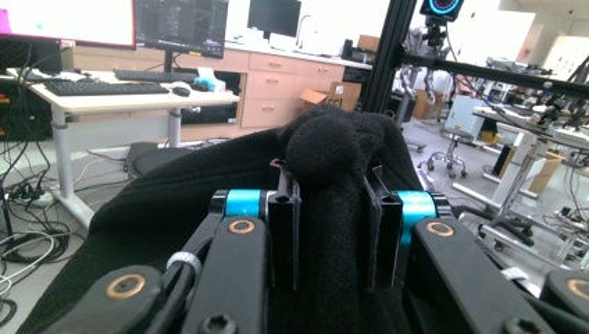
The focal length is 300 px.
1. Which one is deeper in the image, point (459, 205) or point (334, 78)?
Point (334, 78)
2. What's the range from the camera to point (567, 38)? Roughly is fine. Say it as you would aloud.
Three hundred ninety-nine centimetres
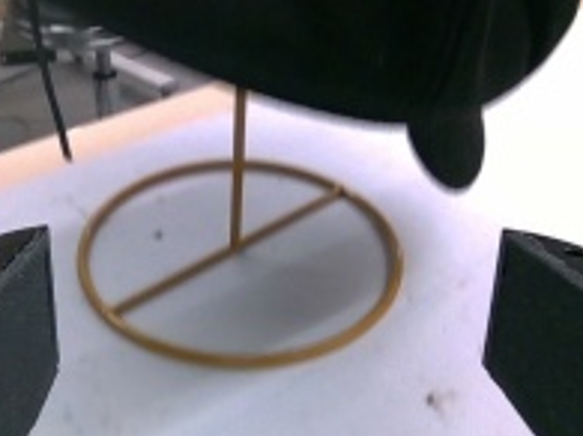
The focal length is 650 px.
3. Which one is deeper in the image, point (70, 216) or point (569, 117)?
Point (569, 117)
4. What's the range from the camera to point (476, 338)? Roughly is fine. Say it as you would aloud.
Twenty-nine centimetres
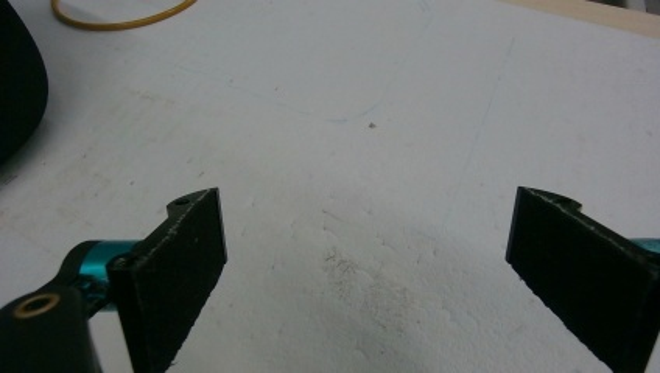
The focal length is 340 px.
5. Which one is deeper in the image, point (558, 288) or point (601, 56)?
Point (601, 56)
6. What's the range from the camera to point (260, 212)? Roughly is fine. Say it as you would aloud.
Twenty centimetres
